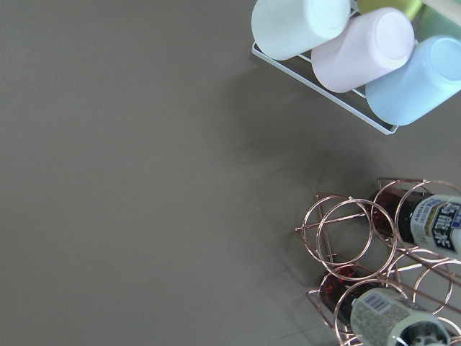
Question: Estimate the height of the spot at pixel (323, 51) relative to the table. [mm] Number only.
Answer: 110

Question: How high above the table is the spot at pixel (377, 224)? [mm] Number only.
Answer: 34

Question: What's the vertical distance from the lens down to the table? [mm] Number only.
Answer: 459

